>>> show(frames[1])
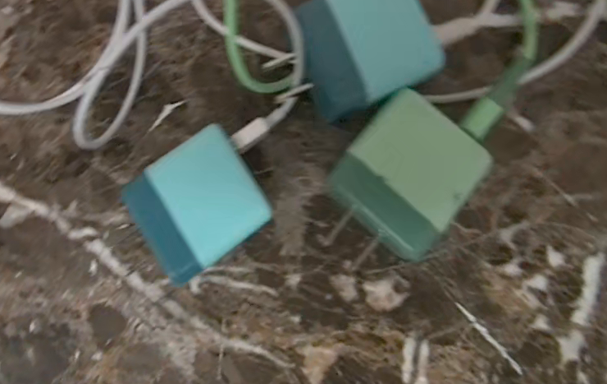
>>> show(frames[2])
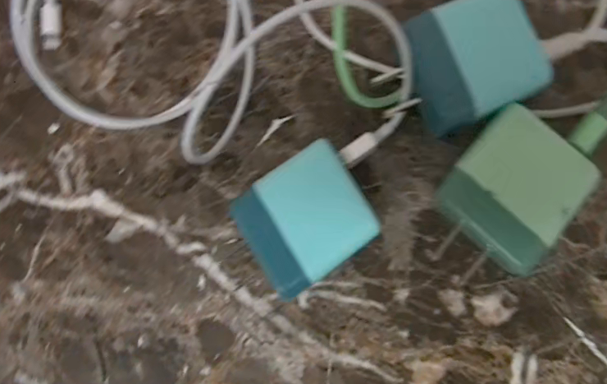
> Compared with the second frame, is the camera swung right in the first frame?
Yes
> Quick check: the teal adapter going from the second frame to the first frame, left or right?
Left
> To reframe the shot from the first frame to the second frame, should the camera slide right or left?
Left
